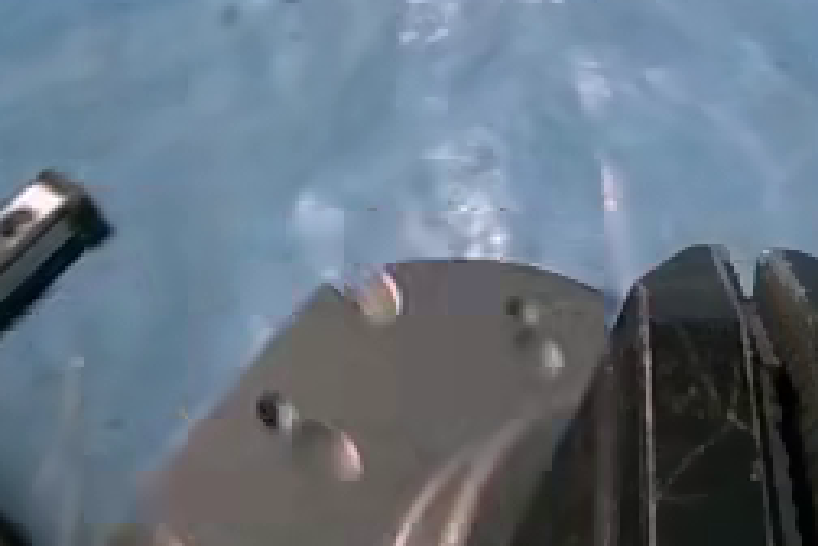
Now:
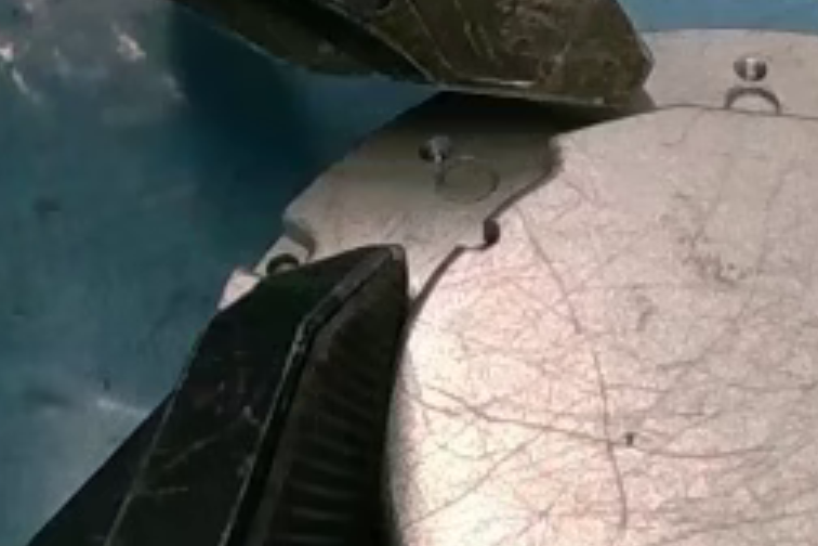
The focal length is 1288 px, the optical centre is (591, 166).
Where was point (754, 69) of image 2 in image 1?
out of view
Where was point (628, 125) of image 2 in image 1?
out of view
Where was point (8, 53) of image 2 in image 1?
hidden
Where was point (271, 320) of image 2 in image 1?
on the gripper
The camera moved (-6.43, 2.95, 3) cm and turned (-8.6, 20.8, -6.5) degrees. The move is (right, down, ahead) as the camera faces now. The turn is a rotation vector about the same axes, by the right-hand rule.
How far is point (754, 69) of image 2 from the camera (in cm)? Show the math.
Match in image 1: out of view, so can't triangulate
Estimated depth ≈ 12.6 cm
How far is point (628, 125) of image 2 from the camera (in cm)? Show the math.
Match in image 1: out of view, so can't triangulate
Estimated depth ≈ 11.2 cm
